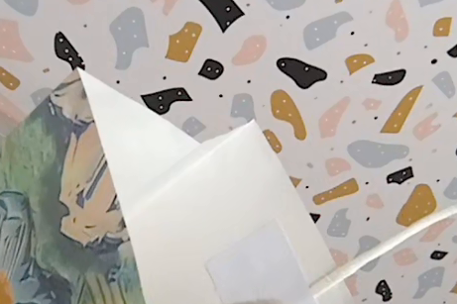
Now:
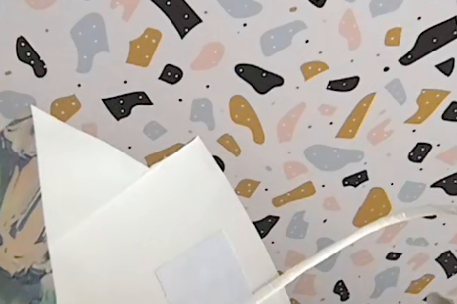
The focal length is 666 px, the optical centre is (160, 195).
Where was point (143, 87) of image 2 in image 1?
[182, 83]
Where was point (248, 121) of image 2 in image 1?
[290, 116]
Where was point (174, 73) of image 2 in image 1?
[215, 68]
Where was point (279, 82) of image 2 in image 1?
[322, 76]
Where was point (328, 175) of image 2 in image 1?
[372, 172]
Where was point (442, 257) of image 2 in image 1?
out of view
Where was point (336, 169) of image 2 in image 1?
[380, 166]
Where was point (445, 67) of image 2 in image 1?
out of view
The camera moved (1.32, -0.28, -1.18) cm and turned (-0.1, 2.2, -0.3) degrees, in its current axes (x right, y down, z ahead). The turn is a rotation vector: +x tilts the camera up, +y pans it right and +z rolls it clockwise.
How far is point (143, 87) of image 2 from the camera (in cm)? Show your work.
Match in image 1: (182, 83)
Lens distortion: small, but non-square pixels can throw off triangulation
Depth by eye ≈ 61.1 cm
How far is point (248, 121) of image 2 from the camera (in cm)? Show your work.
Match in image 1: (290, 116)
Lens distortion: small, but non-square pixels can throw off triangulation
Depth by eye ≈ 65.0 cm
